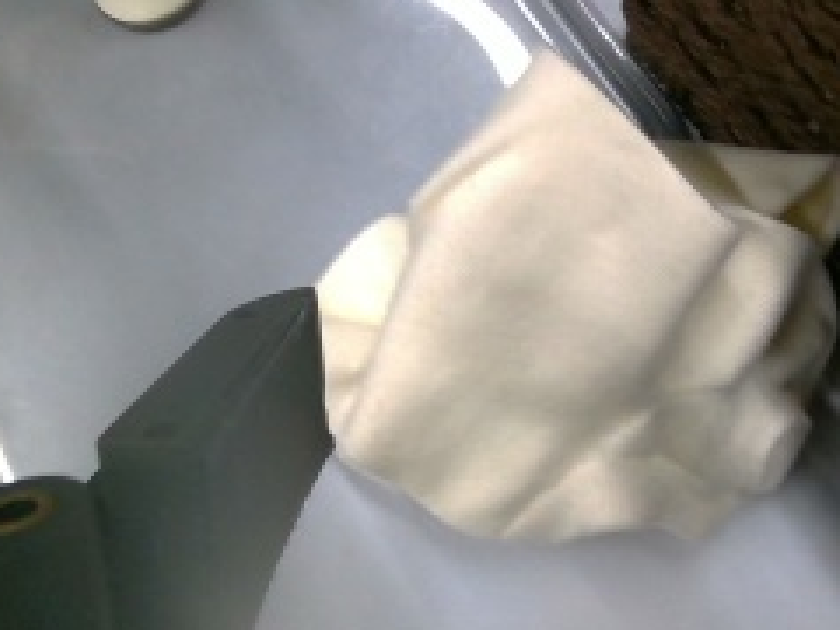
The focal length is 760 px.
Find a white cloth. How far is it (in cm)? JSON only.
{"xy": [579, 316], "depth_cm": 13.3}
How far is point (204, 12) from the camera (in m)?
0.226
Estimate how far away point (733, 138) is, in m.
0.182
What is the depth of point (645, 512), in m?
0.152
